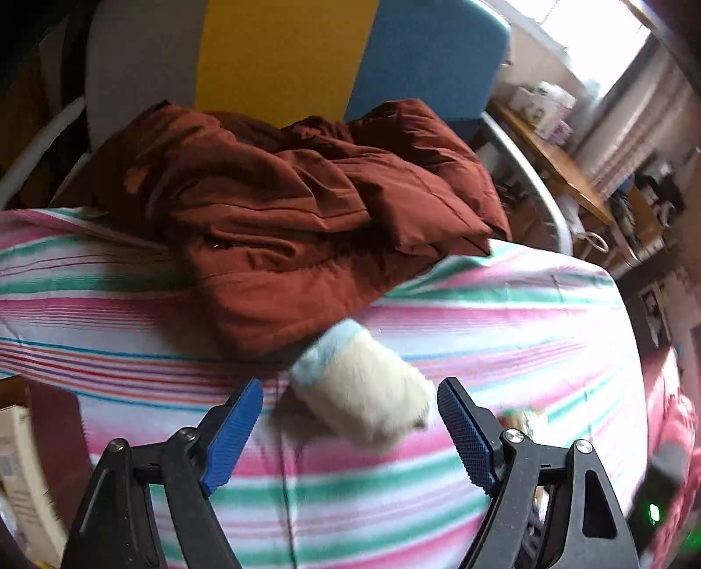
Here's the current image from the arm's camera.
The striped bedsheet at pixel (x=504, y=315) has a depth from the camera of 9 inches.
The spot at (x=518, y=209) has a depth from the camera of 27 inches.
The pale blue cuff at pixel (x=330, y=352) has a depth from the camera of 5 inches.
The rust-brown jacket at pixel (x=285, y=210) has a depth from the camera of 6 inches.
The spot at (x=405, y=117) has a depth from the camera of 13 inches.
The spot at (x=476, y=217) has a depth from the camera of 8 inches.
